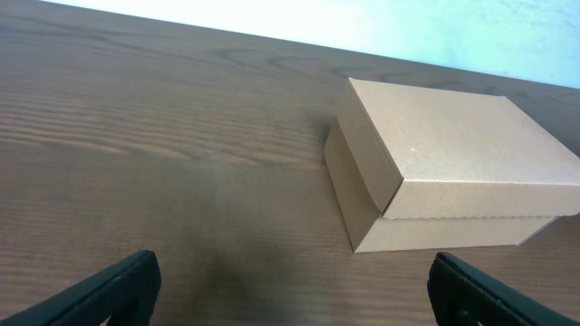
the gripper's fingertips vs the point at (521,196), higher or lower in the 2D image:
lower
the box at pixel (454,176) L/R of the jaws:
right
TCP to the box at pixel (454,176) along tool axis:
11.0 cm
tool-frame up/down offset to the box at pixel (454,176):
down 2.6 cm
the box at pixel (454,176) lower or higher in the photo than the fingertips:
higher
